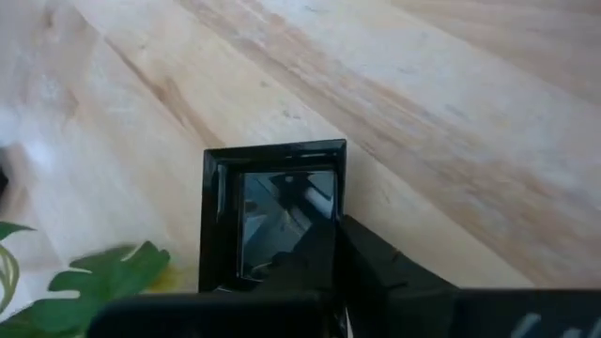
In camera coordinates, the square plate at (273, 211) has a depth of 118 millimeters.
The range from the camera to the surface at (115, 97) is 184 millimeters.
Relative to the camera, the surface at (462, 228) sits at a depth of 91 millimeters.
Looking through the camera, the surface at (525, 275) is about 83 millimeters away.
